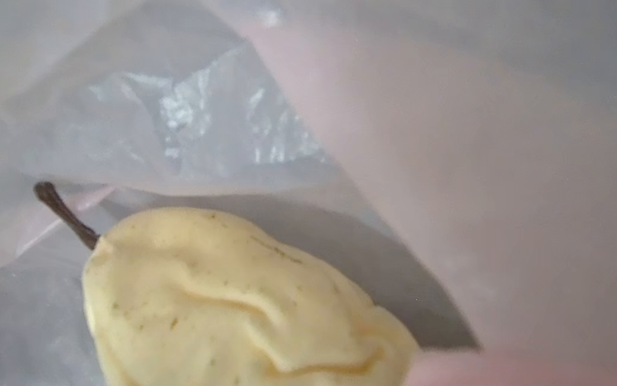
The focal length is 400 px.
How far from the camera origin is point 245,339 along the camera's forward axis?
76mm

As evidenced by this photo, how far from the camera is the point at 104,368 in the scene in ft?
0.261

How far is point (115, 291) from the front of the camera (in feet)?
0.272

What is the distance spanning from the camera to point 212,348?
0.249 feet

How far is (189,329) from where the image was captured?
0.255 feet

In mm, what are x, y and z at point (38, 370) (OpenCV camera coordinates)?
(-91, 56, 130)

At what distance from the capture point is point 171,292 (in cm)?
8.2

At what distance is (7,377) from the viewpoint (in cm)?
13.0

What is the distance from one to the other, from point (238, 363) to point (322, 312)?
0.060 feet

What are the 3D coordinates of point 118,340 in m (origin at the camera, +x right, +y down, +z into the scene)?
(-0.038, 0.028, 0.079)

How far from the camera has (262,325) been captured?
0.076 meters

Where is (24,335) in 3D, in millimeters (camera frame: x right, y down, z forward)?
(-98, 46, 133)

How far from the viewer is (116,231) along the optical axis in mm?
95
